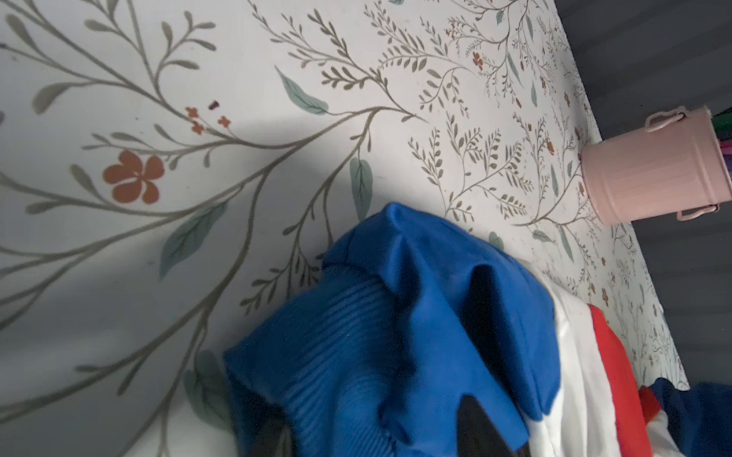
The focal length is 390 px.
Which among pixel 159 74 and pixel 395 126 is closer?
pixel 159 74

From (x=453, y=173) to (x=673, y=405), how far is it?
29.4 centimetres

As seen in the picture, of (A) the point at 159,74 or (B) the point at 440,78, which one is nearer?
(A) the point at 159,74

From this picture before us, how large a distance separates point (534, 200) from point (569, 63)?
0.911ft

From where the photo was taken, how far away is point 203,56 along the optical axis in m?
0.134

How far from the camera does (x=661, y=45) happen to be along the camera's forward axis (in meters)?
0.502

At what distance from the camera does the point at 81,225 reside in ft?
0.338

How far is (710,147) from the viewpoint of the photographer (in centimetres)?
34.3

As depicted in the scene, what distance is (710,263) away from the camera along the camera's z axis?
55.0cm

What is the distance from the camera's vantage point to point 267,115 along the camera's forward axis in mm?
149

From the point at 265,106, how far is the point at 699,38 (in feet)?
1.983

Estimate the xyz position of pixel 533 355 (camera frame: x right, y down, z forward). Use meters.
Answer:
(0.068, 0.047, 0.161)

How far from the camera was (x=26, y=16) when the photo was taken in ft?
0.333

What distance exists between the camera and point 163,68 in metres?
0.124

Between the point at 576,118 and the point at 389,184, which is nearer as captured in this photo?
the point at 389,184

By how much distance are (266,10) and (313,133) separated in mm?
52

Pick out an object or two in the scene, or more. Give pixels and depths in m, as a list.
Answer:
- ribbed sleeve cuff (342, 377): 0.106 m

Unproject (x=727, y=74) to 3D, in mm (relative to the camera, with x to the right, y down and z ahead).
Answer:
(462, -185, 472)
